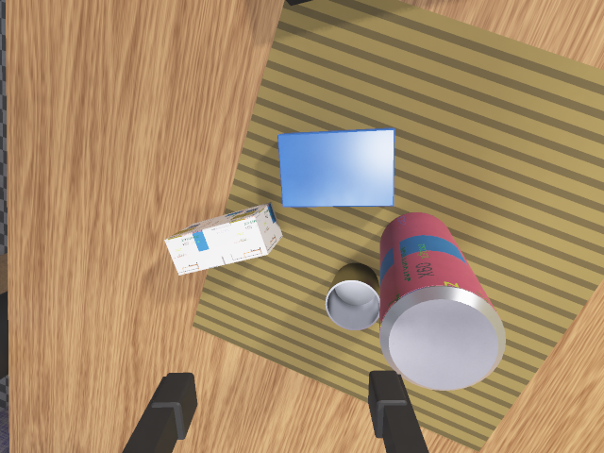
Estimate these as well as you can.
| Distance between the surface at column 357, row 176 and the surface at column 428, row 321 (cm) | 12.6 cm |
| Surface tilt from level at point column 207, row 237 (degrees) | 0° |
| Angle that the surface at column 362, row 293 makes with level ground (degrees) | 0° |
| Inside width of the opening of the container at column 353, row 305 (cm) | 3.8 cm |
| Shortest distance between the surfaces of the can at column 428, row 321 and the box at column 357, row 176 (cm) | 1.3 cm |
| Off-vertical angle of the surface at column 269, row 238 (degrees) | 0° |
